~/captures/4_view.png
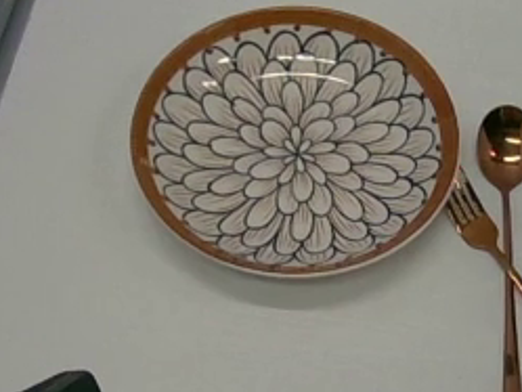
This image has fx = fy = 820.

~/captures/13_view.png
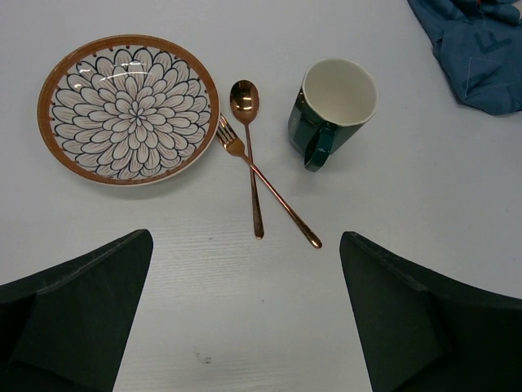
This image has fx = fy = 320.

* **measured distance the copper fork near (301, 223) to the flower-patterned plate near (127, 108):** 26.4 cm
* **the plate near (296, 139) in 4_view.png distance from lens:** 54.7 cm
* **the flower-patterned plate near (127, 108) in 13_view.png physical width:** 20.3 cm
